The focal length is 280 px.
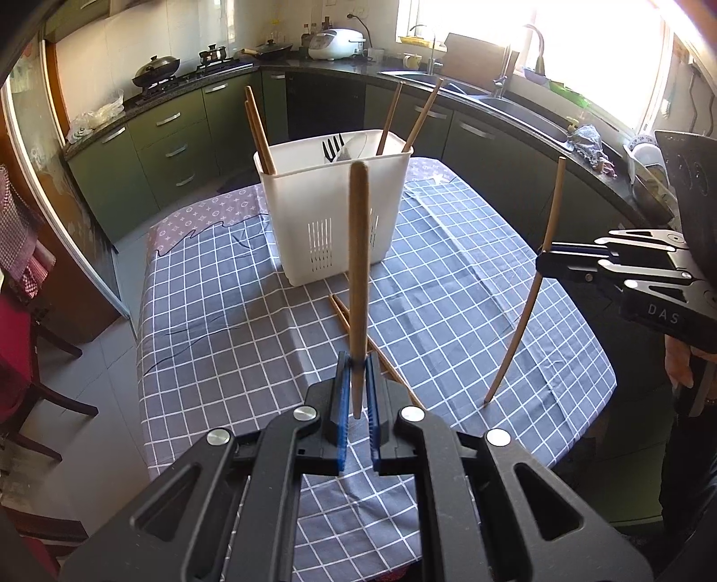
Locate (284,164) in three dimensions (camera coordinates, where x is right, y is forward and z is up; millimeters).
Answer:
(-71, 249, 129)

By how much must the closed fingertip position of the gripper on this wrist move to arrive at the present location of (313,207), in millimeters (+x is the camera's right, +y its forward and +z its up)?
(-39, 112, 114)

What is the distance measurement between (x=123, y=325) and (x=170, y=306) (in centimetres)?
118.9

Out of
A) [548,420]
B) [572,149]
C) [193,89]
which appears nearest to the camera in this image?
[548,420]

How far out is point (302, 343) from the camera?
0.290m

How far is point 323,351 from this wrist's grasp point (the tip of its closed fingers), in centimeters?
16.2

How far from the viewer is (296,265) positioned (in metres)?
0.298

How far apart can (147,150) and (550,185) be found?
74.60 inches

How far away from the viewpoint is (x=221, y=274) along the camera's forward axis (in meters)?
0.340

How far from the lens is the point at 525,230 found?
807 millimetres

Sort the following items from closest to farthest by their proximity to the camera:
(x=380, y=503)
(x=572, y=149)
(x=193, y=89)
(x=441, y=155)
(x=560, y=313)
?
1. (x=380, y=503)
2. (x=560, y=313)
3. (x=572, y=149)
4. (x=441, y=155)
5. (x=193, y=89)

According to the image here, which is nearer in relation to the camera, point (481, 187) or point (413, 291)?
point (413, 291)

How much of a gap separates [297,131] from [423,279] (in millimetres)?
1484

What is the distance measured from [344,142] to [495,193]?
764mm

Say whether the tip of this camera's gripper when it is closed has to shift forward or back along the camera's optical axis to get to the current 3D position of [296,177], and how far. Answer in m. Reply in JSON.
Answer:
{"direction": "forward", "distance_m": 0.077}

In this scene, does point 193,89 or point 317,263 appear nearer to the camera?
point 317,263

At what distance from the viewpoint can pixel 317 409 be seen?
86 millimetres

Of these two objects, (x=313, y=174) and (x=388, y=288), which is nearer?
(x=313, y=174)

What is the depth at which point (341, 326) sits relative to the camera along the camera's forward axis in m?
0.306

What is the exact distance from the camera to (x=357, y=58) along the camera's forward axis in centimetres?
121.3

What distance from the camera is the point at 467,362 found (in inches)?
11.19

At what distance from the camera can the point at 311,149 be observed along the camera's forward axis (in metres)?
0.250

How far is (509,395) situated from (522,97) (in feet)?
4.480

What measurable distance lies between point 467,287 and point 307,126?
1.403m

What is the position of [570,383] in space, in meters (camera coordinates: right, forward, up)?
(0.279, 0.264, -0.118)

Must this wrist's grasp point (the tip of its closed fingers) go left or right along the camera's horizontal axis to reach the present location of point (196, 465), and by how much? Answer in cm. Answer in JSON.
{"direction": "left", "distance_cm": 4.2}

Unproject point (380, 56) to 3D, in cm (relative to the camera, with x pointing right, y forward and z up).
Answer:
(14.2, 117.8, 140.2)
